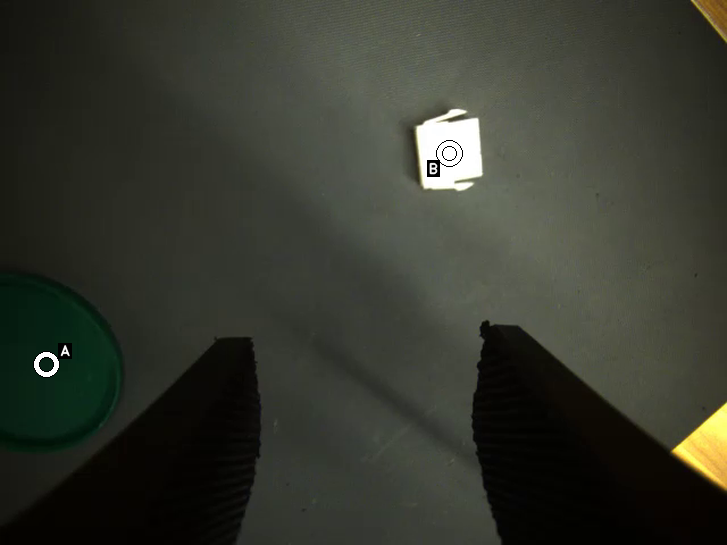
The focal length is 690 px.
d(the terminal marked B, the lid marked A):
7 inches
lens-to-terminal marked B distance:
10 inches
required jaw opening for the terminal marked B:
1 inch
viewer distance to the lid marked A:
11 inches
